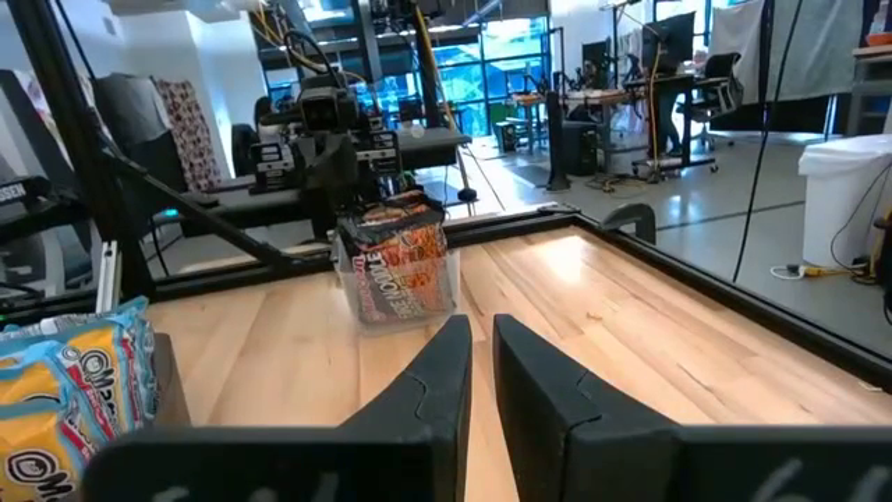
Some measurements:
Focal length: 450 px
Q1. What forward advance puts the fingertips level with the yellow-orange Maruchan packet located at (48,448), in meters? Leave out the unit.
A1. 0.098

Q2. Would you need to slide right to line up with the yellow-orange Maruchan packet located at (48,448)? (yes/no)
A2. No.

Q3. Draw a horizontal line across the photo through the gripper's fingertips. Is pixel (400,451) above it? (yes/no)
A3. No.

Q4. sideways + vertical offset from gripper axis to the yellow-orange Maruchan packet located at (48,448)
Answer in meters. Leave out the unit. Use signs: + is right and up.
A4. (-0.229, -0.133)

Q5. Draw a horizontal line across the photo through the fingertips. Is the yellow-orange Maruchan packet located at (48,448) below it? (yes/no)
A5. Yes.

